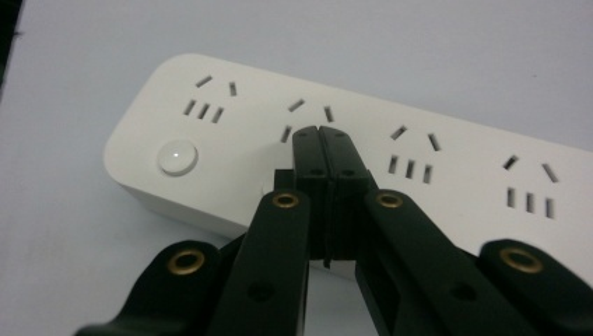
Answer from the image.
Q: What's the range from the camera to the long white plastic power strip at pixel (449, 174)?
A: 11.5 centimetres
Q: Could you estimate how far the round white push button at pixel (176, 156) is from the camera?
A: 12.0 centimetres
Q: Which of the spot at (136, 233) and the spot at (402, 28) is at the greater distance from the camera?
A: The spot at (402, 28)
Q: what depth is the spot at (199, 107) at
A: 13.2 centimetres
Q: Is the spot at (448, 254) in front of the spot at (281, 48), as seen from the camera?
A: Yep
